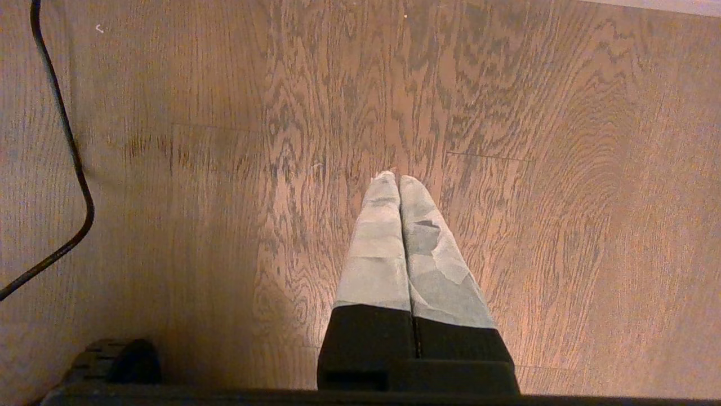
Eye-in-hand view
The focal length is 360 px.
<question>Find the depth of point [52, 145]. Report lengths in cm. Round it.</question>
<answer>Maybe 49 cm.</answer>
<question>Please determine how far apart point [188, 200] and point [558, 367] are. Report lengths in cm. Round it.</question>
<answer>Roughly 62 cm.</answer>
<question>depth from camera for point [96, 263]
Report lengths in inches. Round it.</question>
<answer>About 21 in from the camera.</answer>
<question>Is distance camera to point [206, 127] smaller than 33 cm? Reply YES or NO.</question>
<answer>NO.</answer>
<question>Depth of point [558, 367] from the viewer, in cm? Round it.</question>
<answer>Depth: 57 cm.</answer>
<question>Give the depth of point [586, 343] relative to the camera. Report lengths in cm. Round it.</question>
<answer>It's 56 cm away.</answer>
